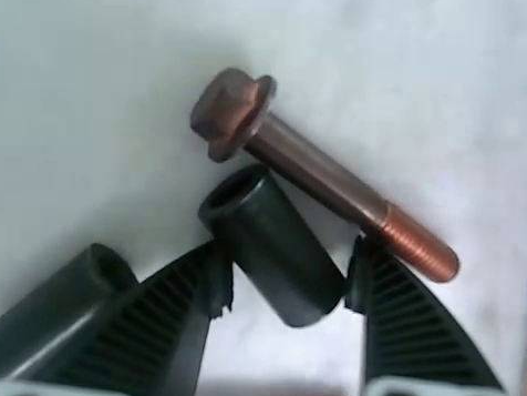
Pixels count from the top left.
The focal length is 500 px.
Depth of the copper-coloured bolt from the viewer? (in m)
0.111 meters
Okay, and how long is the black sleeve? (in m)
0.038 meters
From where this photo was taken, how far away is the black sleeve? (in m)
0.107 meters
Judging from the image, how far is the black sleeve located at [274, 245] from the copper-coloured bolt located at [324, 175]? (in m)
0.019 meters
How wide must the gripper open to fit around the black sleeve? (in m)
0.017 meters
